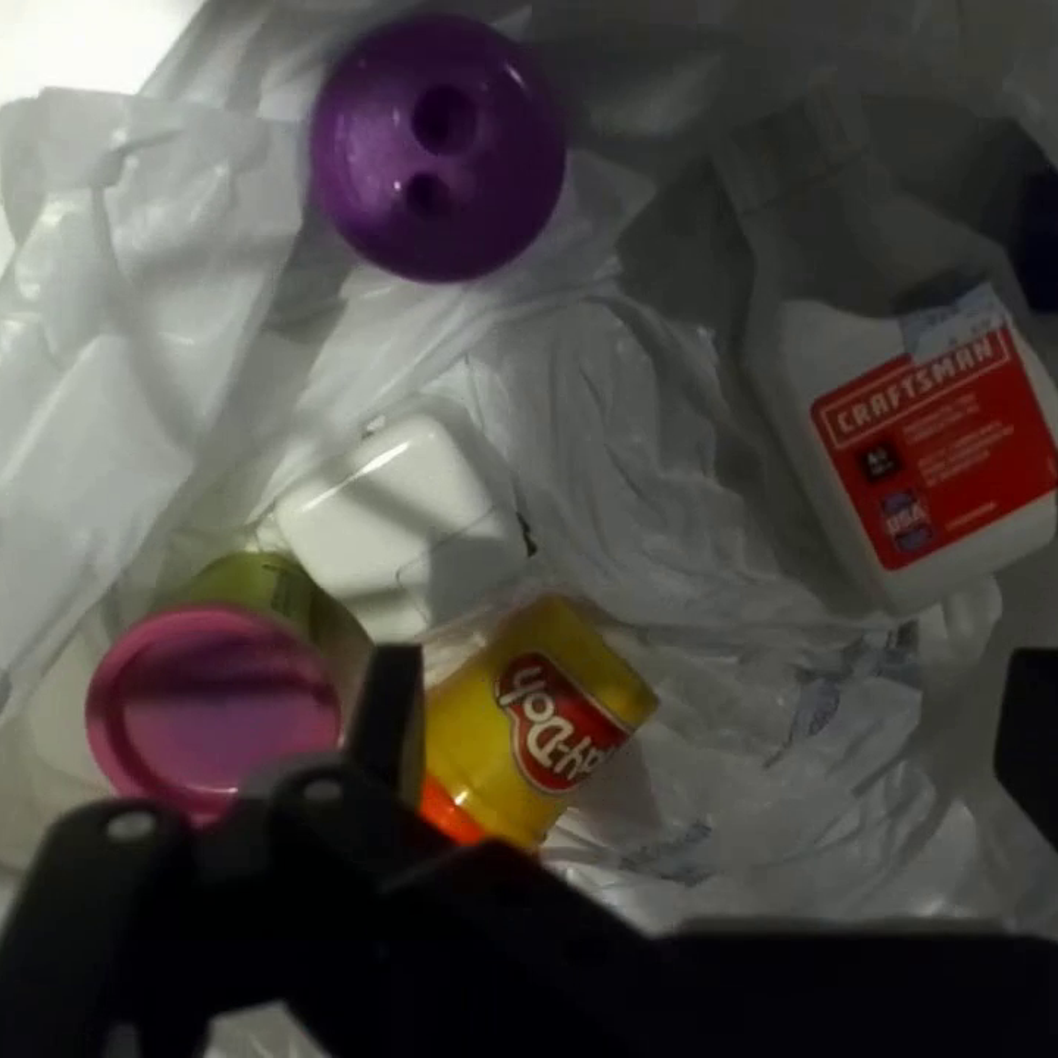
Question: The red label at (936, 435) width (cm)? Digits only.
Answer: 4.4

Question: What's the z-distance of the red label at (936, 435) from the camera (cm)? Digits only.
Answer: 23.2

